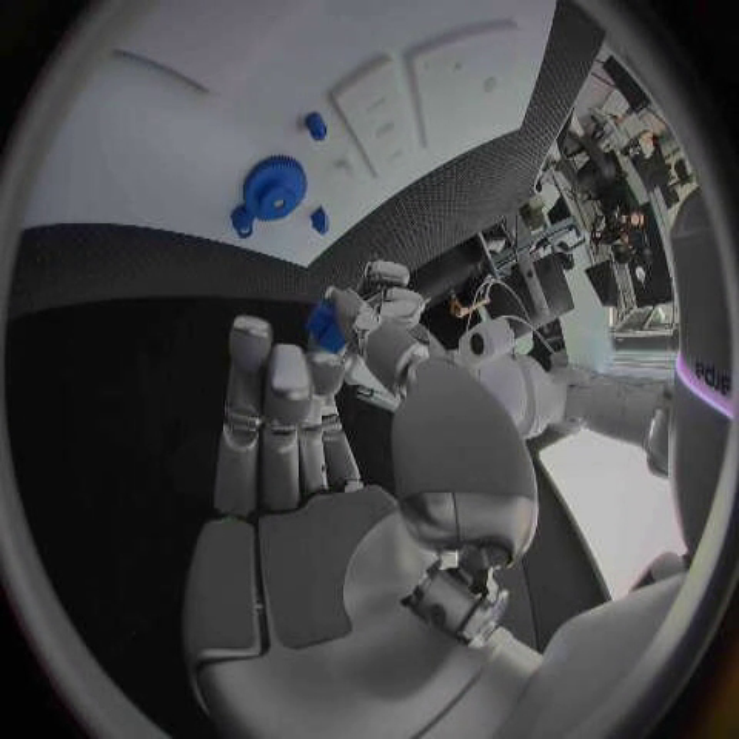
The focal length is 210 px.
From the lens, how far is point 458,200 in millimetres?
332

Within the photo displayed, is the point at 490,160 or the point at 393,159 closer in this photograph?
the point at 393,159

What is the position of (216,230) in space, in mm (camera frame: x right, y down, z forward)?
(-151, -114, 163)

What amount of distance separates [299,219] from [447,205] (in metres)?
0.289

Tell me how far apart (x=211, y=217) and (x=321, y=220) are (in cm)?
12.2

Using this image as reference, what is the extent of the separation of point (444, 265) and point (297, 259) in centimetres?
129.2

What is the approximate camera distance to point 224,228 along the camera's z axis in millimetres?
168

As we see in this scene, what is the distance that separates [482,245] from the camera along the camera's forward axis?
1032 mm

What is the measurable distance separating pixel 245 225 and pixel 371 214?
0.193 meters

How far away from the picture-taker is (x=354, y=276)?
489 mm

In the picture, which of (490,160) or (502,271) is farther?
(502,271)

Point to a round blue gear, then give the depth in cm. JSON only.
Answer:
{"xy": [273, 187], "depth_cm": 14.3}

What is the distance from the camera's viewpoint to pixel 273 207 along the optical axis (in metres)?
0.159

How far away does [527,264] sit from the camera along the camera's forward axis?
925 mm

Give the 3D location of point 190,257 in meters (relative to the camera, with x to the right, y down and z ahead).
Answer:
(-0.193, -0.099, 0.170)

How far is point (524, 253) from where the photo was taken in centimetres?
92.6

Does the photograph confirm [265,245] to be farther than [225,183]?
Yes

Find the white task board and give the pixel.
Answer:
[139, 137]

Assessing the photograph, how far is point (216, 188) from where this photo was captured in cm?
12.5
